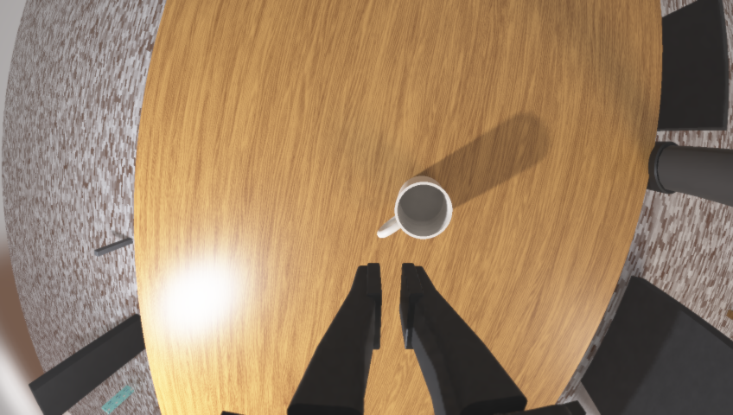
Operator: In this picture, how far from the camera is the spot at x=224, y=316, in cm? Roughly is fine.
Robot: Close to 54 cm.
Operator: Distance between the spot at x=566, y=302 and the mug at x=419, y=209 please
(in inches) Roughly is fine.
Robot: Approximately 12 in.
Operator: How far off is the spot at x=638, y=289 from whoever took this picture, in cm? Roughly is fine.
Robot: Around 117 cm.
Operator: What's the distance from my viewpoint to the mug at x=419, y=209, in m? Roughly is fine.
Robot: I'd say 0.45 m.
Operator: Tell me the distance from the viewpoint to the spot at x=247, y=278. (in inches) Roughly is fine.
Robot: 20 in from the camera.
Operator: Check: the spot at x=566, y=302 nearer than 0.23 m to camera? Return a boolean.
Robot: false
